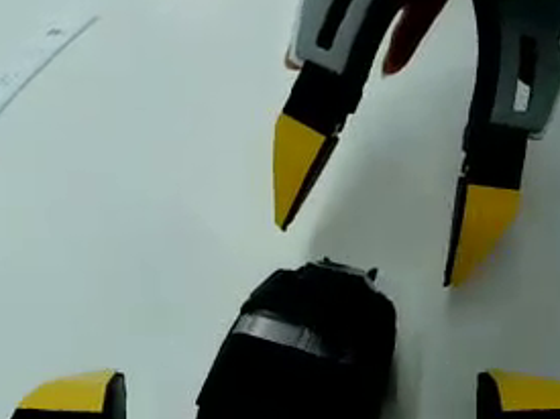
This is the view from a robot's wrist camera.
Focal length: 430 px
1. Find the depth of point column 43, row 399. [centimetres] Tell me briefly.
It's 8.0 centimeters away.
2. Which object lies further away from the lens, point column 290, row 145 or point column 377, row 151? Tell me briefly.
Probably point column 377, row 151.
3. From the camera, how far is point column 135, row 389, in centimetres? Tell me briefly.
Roughly 17.6 centimeters from the viewpoint.
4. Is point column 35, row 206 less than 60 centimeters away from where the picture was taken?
yes
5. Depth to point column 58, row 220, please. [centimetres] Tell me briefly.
Maybe 23.9 centimeters.
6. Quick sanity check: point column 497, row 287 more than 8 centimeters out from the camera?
yes
